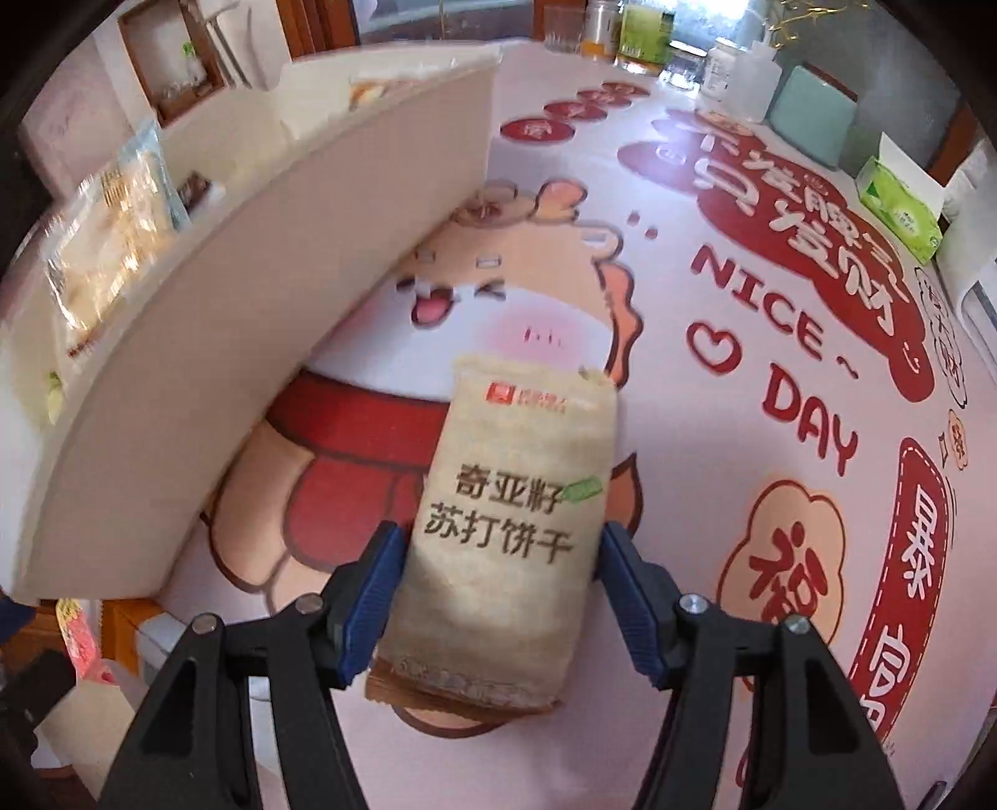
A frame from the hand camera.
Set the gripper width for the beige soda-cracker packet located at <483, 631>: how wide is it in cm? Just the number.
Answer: 5.6
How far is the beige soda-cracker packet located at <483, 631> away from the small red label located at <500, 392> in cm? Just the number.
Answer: 7.7
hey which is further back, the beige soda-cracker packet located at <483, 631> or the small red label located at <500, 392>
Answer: small red label
